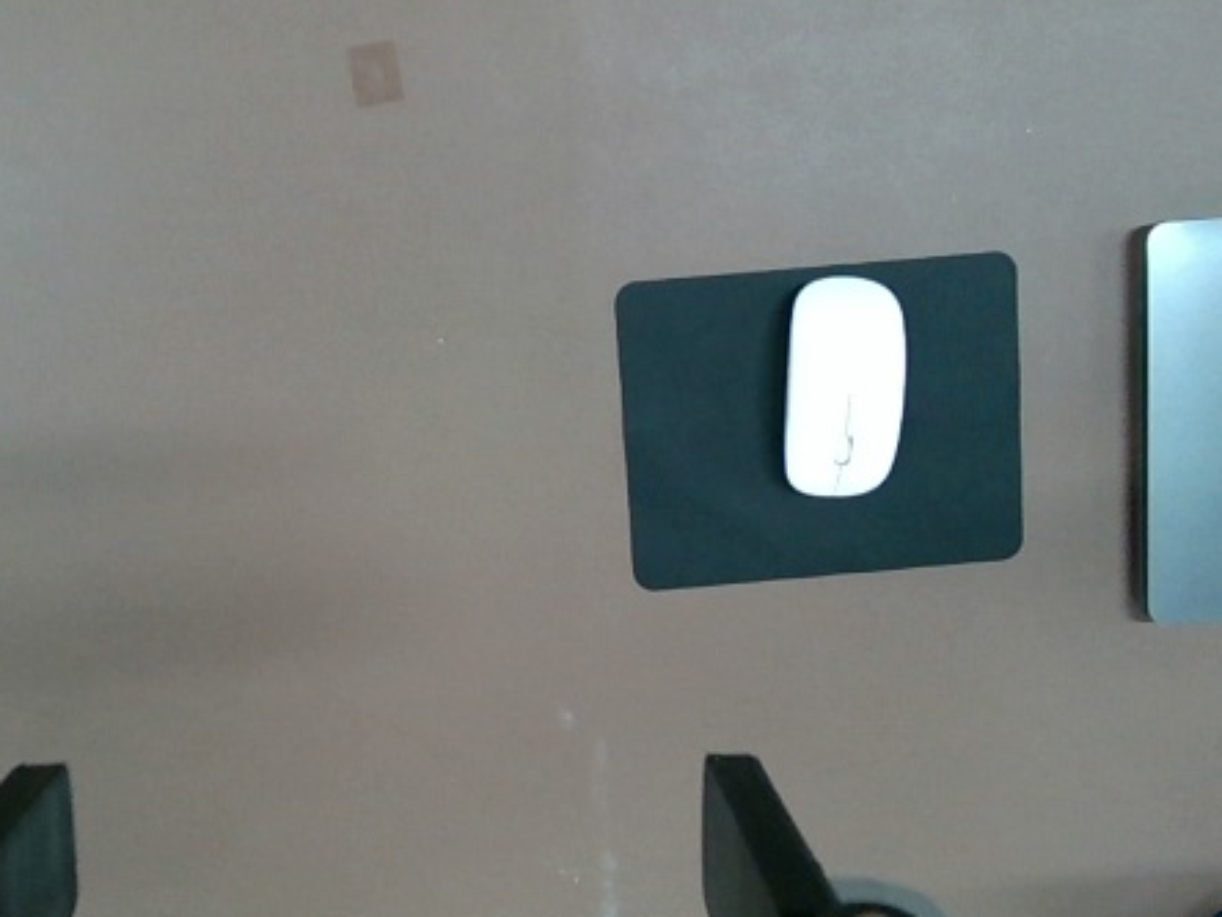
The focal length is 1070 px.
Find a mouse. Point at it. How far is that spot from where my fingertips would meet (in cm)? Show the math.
Where the fingertips would meet: pixel (393, 778), depth ≈ 16.4 cm
Mouse: pixel (846, 334), depth ≈ 53.1 cm
Ahead = object depth - fingertip depth = 53.1 - 16.4 = 36.7 cm
Right of the fingertips ≈ 20.3 cm
Down from the fingertips ≈ -8.3 cm
Straight-line distance = √(ahead² + right² + down²) = √(36.7² + 20.3² + (-8.3)²) = 42.8 cm
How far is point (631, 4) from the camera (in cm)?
52.8
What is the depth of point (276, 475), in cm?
55.4
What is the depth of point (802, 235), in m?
0.542
